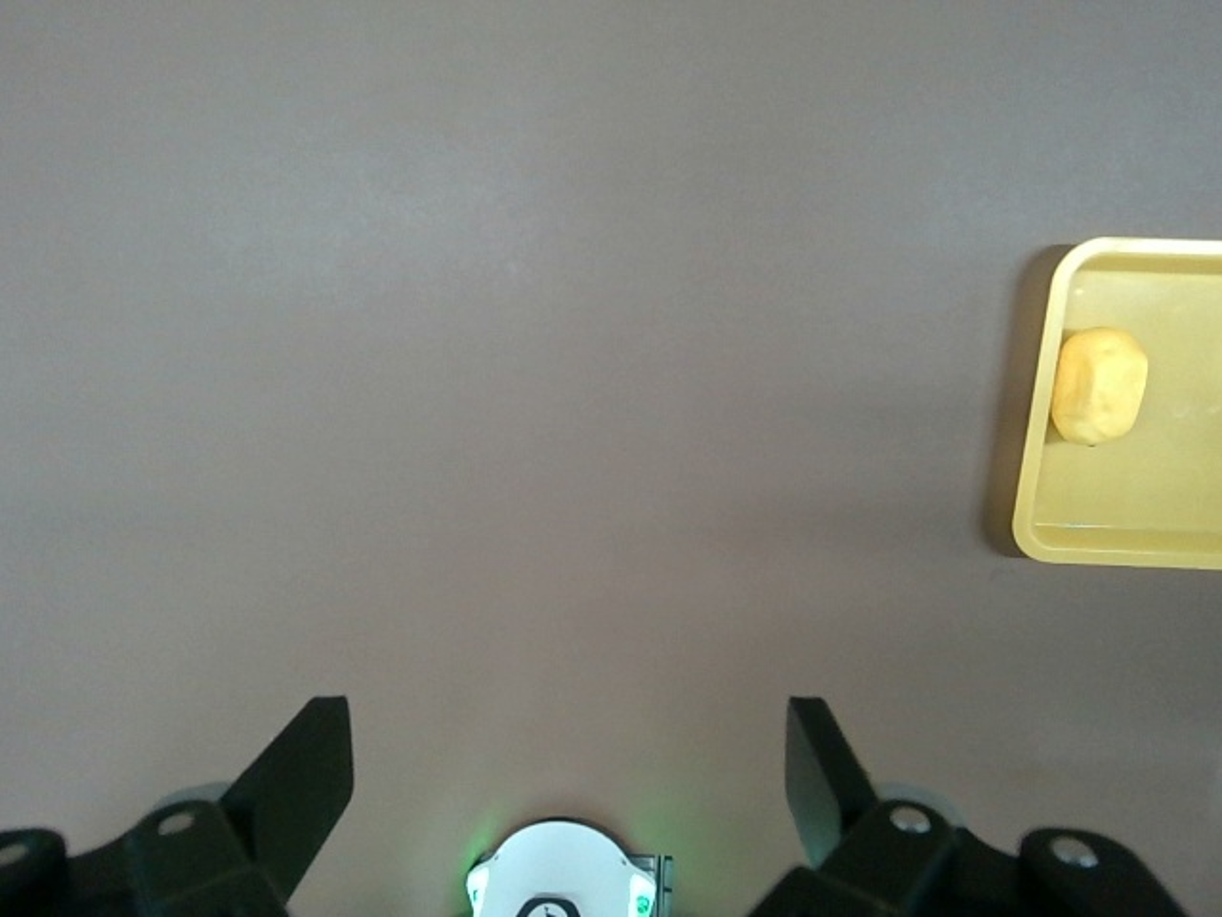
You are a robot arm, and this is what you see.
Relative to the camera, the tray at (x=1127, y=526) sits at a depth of 620 millimetres.
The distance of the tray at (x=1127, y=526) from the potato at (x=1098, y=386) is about 142 millimetres.
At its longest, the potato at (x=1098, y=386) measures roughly 92 millimetres.
